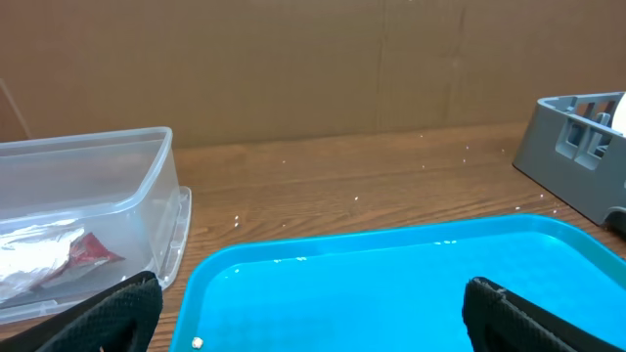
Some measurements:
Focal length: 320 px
Query: From this vantage point, how far off is point (526, 219)? Tell me briefly.
Result: 359 mm, roughly.
Query: Work out how far point (119, 22) is from the camera's viewpoint. Answer in a sentence.
Result: I'd estimate 489 mm.
Query: I'm trying to tell which is farther from the camera, point (348, 27) or point (446, 104). Answer in a sentence.
Result: Point (446, 104), it's more distant.
Query: depth of point (6, 168)
Tell me briefly.
Result: 375 mm from the camera.
